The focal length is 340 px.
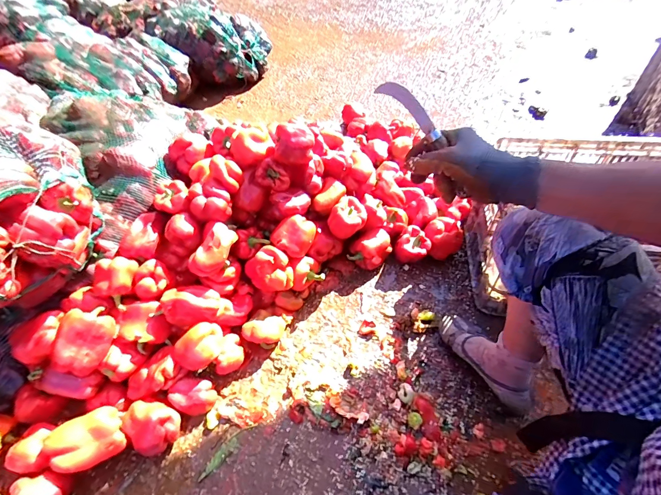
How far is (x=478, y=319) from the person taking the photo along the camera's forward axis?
0.864 metres

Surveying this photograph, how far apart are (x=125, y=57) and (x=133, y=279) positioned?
4.251 feet

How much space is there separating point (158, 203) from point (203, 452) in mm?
545

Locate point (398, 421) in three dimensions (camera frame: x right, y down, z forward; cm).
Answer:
(14.0, 36.1, 71.0)

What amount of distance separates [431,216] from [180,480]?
838 millimetres

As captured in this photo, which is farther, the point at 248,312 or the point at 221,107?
the point at 221,107

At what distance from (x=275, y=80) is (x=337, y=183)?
1.271 metres

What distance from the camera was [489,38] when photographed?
2042 millimetres

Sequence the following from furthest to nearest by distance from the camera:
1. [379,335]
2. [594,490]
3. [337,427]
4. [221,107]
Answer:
[221,107]
[379,335]
[337,427]
[594,490]

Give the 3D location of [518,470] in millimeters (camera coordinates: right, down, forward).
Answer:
(359, 425, 652)

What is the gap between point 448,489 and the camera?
0.639 metres

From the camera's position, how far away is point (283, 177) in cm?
82.3

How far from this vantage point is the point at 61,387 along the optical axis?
2.264 feet

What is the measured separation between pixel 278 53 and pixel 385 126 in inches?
45.16

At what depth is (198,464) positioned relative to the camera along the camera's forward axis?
2.264 feet

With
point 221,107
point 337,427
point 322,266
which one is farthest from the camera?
point 221,107

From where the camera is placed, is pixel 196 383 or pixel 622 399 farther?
pixel 196 383

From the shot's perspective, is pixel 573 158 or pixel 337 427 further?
pixel 573 158

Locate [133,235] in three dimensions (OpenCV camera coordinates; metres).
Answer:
(-0.452, -0.028, 0.787)

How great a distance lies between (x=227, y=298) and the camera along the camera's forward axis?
32.71 inches

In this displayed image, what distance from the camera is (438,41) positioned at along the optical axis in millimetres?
2042

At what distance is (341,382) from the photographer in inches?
30.54

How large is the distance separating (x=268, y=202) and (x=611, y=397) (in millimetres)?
746
